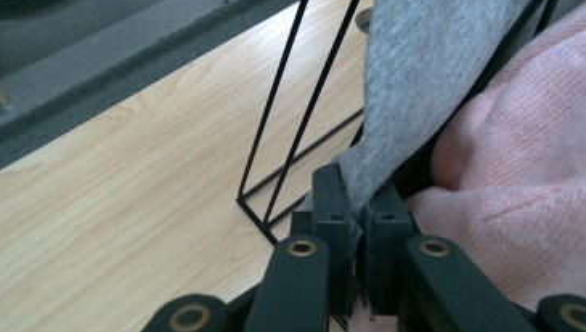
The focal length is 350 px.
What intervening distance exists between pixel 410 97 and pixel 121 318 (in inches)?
8.98

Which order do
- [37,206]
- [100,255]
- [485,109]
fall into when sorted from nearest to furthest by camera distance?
[485,109] → [100,255] → [37,206]

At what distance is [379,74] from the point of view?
81 mm

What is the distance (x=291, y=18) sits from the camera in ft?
1.228

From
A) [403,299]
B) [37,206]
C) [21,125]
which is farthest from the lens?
[21,125]

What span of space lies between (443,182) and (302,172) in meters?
0.167

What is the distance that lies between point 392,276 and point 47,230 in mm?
273

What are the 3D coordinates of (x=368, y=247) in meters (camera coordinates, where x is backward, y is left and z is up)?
(-0.081, -0.018, -0.019)

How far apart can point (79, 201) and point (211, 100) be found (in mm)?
132

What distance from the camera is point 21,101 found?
1.144 meters

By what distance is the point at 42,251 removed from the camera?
253 millimetres

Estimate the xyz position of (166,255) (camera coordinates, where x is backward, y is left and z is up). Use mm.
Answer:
(-245, 88, -63)

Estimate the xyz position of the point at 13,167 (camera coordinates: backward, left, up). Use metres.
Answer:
(-0.292, 0.225, -0.001)

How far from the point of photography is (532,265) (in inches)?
3.07

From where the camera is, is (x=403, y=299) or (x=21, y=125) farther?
(x=21, y=125)

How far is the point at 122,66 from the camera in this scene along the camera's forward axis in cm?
120.1

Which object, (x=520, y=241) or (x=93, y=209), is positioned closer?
(x=520, y=241)

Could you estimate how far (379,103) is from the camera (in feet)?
0.272

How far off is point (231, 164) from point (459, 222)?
210mm

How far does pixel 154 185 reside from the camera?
10.85 inches

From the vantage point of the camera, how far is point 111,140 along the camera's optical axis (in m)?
0.301

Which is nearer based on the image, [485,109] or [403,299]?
[403,299]

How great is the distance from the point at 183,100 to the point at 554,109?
0.288 metres
